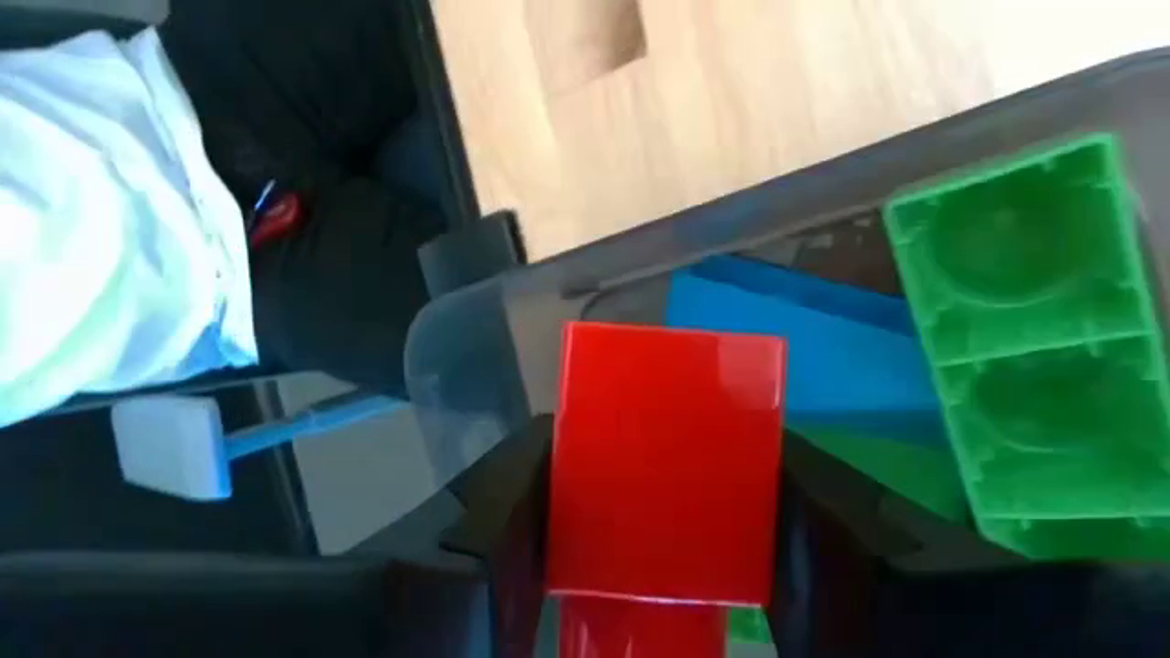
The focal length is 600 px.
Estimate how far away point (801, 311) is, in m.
0.161
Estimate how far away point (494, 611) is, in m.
0.061
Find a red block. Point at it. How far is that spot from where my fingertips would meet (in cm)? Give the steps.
Where the fingertips would meet: pixel (647, 434), depth ≈ 10.9 cm
Red block: pixel (664, 485), depth ≈ 8.5 cm
Forward = object depth - fingertip depth = 8.5 - 10.9 = -2.4 cm
Right of the fingertips ≈ 0.0 cm
Down from the fingertips ≈ 0.3 cm
Total distance = sqrt(forward^2 + right^2 + down^2) = sqrt((-2.4)^2 + 0.0^2 + 0.3^2) = 2.4 cm
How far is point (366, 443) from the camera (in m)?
1.736
